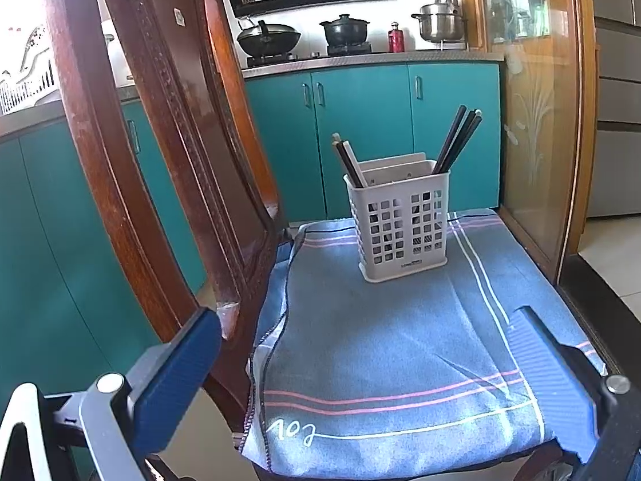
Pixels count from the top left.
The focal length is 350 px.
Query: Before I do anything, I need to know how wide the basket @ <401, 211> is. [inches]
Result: 5 inches
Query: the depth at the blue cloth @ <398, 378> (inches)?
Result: 14 inches
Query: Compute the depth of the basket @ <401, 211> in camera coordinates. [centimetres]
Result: 49 centimetres
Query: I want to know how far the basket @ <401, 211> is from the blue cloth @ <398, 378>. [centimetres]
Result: 23 centimetres
